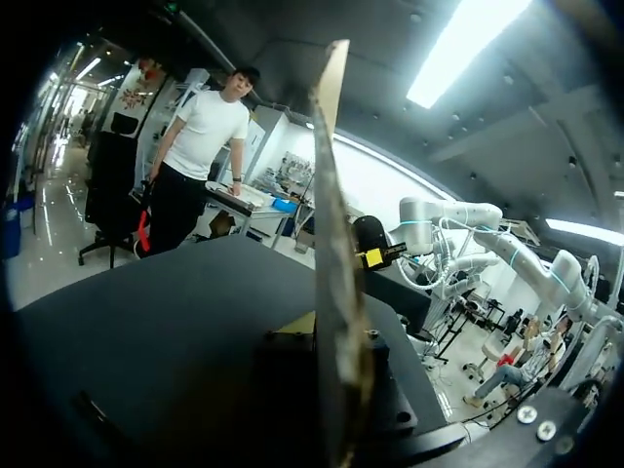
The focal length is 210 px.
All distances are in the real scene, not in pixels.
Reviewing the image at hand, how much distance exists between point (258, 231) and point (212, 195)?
2.339 metres

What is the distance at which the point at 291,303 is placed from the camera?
0.478m

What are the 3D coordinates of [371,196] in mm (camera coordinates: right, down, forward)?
(1145, -1012, 4482)

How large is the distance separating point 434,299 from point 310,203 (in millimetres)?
3277

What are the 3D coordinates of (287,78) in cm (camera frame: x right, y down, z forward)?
(-75.6, -359.2, 343.2)

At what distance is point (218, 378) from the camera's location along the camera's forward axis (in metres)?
0.200

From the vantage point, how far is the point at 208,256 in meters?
0.485

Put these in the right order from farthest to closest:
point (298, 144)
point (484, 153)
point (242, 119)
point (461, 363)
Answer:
point (298, 144) → point (484, 153) → point (461, 363) → point (242, 119)

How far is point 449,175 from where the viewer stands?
391.7 cm

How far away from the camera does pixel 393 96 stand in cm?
274.8

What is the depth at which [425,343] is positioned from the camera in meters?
1.498

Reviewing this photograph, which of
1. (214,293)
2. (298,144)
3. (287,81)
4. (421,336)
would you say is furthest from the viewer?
(298,144)

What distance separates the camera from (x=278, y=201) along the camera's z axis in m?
1.948

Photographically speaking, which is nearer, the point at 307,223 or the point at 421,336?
the point at 421,336

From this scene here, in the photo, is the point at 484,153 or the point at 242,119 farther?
the point at 484,153

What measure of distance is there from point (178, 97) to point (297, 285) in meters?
2.857

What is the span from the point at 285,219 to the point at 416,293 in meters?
1.636

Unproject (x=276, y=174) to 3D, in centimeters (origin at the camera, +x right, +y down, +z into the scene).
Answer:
(-106.8, -159.4, 461.5)

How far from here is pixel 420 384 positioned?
33.6 cm

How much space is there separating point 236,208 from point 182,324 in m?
1.172

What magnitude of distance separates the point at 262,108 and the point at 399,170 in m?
3.443

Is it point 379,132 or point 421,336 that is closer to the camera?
point 421,336

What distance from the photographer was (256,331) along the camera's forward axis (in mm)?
329
